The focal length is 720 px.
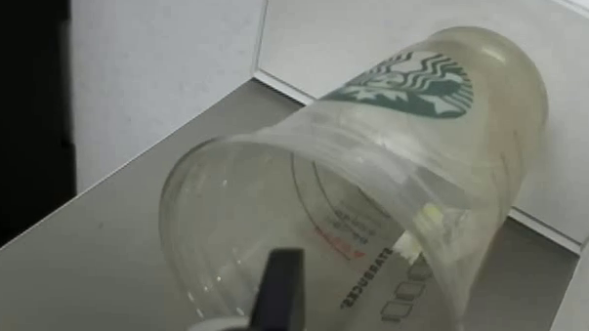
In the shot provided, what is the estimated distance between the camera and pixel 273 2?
0.341 metres

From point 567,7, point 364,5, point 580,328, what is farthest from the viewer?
point 580,328

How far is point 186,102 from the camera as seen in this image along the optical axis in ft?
1.380

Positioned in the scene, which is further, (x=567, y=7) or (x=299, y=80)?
(x=299, y=80)

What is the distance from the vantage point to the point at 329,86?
34.3 centimetres

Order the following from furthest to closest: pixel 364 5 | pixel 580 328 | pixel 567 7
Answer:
pixel 580 328
pixel 364 5
pixel 567 7

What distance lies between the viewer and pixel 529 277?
0.291 metres

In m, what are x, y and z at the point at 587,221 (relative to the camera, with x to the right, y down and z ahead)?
(0.128, 0.024, 0.302)

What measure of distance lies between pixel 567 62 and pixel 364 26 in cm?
9.0

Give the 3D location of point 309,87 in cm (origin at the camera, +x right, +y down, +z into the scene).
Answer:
(0.8, -3.8, 35.0)

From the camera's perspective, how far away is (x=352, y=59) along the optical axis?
1.086 feet

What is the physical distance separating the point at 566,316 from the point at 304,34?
190mm

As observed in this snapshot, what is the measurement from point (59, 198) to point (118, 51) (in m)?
0.144

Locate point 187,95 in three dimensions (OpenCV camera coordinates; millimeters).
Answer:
(-60, -40, 418)

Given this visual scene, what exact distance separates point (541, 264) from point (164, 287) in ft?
0.518

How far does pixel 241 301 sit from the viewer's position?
0.224m

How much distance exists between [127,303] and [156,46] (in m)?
0.203

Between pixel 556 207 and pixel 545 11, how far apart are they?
0.087 m

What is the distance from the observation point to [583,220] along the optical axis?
30.3 centimetres

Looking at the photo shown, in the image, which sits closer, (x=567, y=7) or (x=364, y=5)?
(x=567, y=7)

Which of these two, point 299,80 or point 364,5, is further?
point 299,80

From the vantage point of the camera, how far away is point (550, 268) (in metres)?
0.297

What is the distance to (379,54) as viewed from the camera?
0.323 metres
